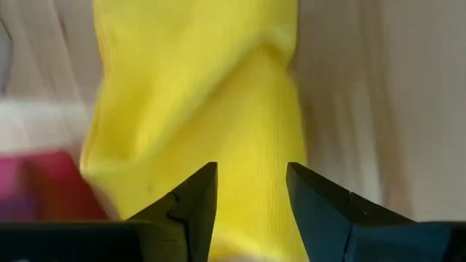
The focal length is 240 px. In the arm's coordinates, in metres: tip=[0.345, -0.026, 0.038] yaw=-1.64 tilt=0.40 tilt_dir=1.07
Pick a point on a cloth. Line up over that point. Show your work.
Cloth: at (196, 106)
Where the gripper would land: (273, 153)
Error right in the image ~ -0.050 m
Error up in the image ~ 0.028 m
Image right, in the arm's axes = (cos(yaw), sin(yaw)) = (cos(-1.64), sin(-1.64)) = (-0.069, -0.998)
Image up, in the arm's axes = (-sin(yaw), cos(yaw)) = (0.998, -0.069)
Move = error right * image right + error up * image up = -0.050 * (-0.069, -0.998) + 0.028 * (0.998, -0.069) = (0.031, 0.048) m
Target = tip + move = (0.345, -0.026) + (0.031, 0.048) = (0.376, 0.022) m
Length of the move = sqrt(0.031**2 + 0.048**2) = 0.057 m
Already lined up (within 0.02 m)? 0.057 >= 0.02, so no
